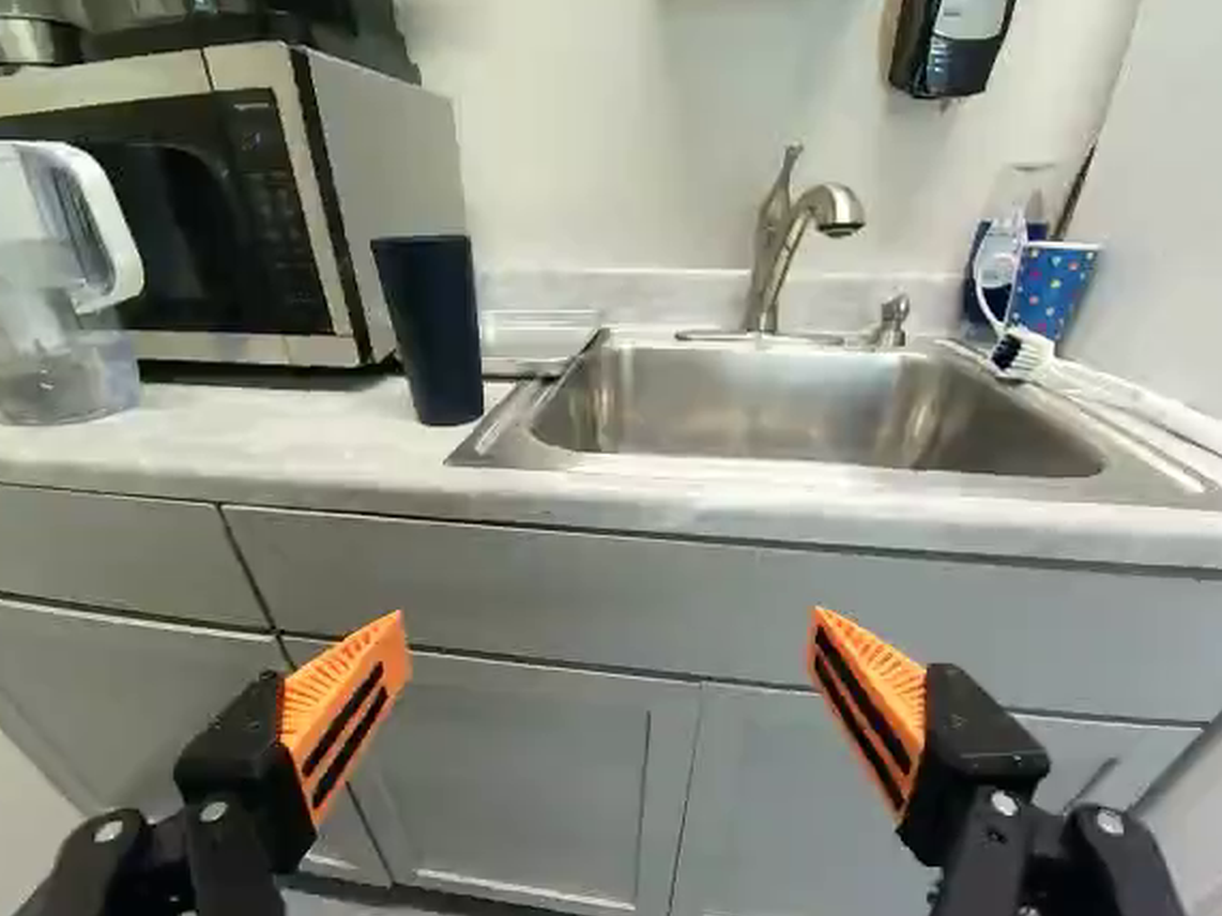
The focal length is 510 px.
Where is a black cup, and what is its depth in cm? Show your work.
Pixel: (424, 270)
Endpoints: (419, 235), (446, 424)
Span in the image = √((446 - 419)² + (424 - 235)²) = 191 px
Physical span ≈ 16.7 cm
Depth = focal length · physical span / span in the image = 510 · 16.7 / 191 = 44.6 cm
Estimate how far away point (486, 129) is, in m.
0.795
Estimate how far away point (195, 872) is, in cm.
9.2
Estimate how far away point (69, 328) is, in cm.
49.5
